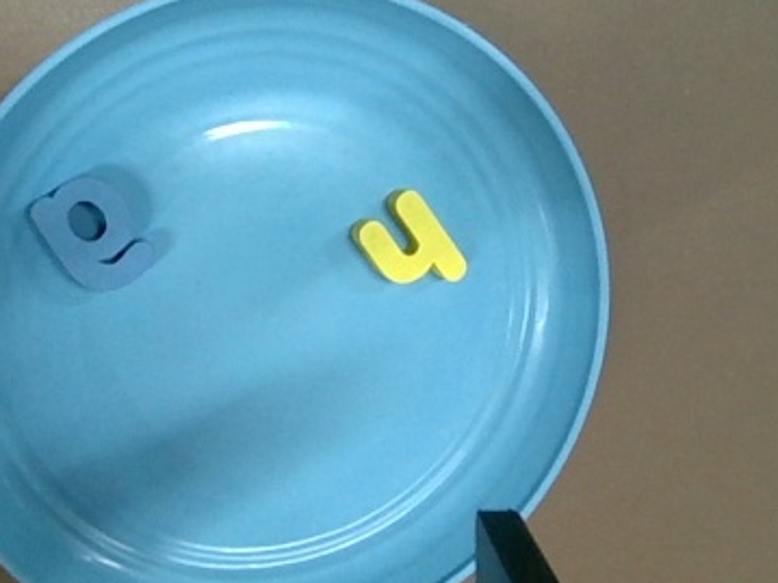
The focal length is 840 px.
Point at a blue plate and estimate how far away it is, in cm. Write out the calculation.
Position in the image: (235, 454)
Endpoints: (12, 573), (502, 55)
Apparent span = √((502 − 12)² + (573 − 55)²) = 713 px
True span ≈ 19.5 cm
Distance from the camera = focal length × true span ÷ apparent span = 840 × 19.5 ÷ 713 = 23.0 cm
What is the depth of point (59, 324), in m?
0.236
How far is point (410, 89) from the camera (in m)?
0.241
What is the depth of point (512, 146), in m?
0.246
